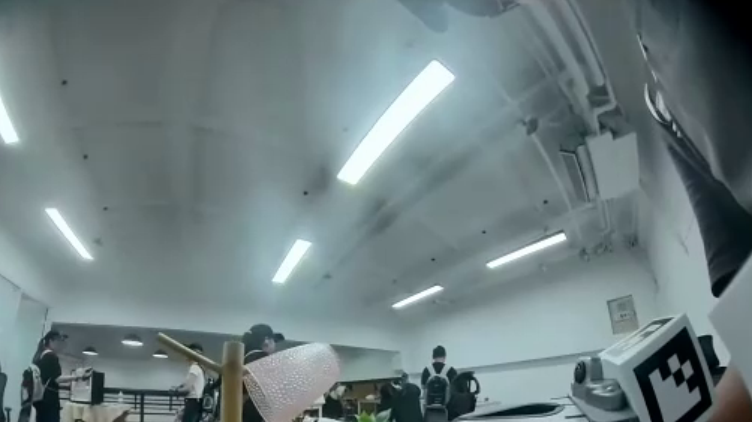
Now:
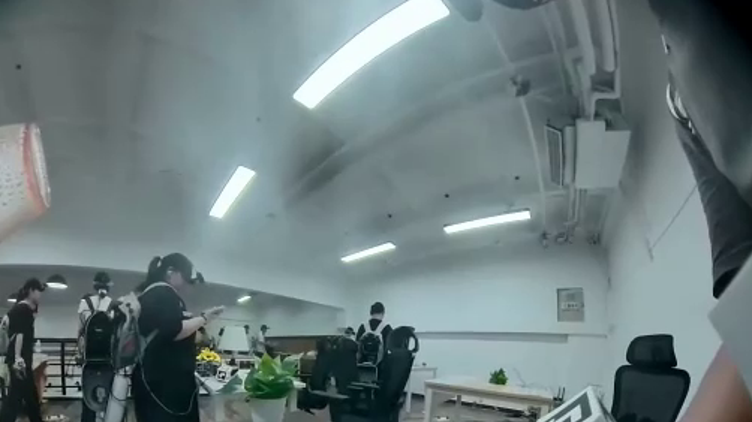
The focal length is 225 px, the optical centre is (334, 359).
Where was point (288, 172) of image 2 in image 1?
[336, 235]
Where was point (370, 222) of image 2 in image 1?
[416, 268]
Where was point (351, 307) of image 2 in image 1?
[406, 349]
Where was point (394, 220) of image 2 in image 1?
[438, 263]
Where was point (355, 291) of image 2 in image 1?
[408, 333]
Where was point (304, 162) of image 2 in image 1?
[350, 225]
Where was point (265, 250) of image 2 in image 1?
[322, 305]
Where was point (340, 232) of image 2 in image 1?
[390, 281]
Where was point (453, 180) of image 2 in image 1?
[487, 217]
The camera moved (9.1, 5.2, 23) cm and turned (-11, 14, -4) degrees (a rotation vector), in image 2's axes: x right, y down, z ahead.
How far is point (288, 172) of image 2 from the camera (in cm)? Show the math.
Same point in image 1: (336, 235)
Lens distortion: too large to triangulate
Estimated depth ≈ 282.2 cm
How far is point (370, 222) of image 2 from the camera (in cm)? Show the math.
Same point in image 1: (416, 268)
Lens distortion: too large to triangulate
Estimated depth ≈ 397.2 cm
